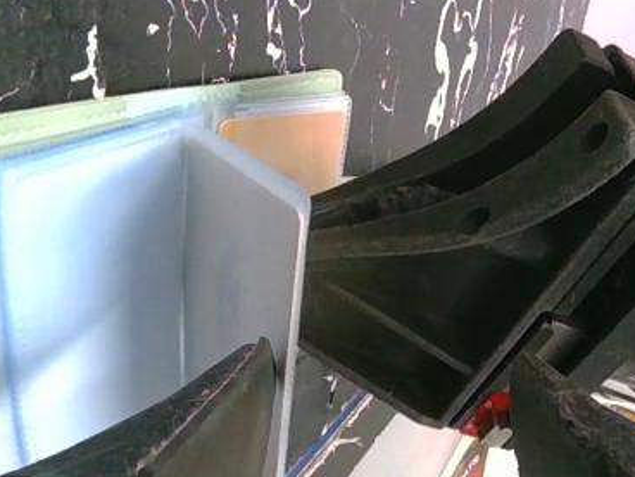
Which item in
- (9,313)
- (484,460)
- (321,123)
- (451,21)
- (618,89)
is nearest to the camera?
(9,313)

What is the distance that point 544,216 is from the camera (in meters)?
0.144

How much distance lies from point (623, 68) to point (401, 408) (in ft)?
0.352

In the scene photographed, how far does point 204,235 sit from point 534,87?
9.3 cm

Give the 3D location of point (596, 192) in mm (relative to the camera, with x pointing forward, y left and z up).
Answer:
(144, -62, 10)

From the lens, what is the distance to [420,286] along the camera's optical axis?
6.85 inches

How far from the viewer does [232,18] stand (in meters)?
0.189

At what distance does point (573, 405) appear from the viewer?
0.102 meters

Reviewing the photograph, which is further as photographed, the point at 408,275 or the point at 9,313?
the point at 408,275

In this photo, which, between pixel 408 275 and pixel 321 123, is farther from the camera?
pixel 321 123

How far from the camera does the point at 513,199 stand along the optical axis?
0.151m

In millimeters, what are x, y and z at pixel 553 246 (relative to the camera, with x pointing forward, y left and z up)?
(154, -55, -2)

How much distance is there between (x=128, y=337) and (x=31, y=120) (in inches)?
2.34

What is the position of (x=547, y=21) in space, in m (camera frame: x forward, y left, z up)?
(0.506, -0.175, 0.165)

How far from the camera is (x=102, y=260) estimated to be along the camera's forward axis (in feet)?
0.527

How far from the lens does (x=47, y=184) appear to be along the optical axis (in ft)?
0.470

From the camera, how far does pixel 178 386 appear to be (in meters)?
0.196

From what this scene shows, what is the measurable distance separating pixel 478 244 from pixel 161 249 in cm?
7.9

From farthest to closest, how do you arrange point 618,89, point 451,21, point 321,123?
1. point 451,21
2. point 321,123
3. point 618,89

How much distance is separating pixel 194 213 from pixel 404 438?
0.365 m

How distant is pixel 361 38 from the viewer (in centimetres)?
25.5

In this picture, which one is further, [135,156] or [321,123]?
[321,123]

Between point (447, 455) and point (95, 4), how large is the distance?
618 mm
